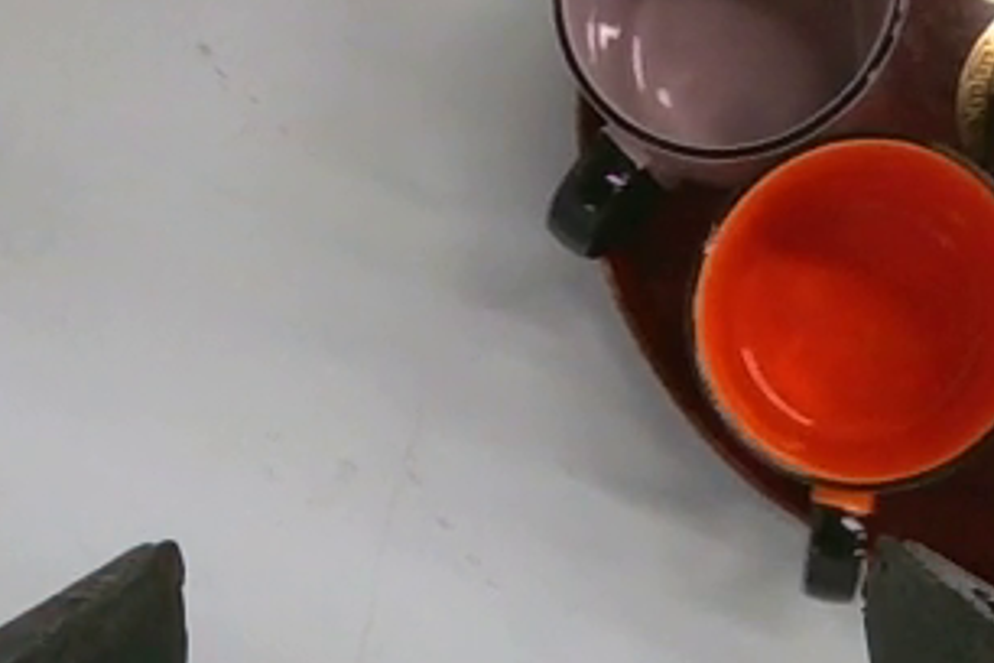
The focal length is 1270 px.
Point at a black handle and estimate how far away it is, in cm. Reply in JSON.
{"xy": [605, 193], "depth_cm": 33.9}
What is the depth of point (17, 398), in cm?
46.7
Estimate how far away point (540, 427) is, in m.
0.425
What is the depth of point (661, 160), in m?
0.333
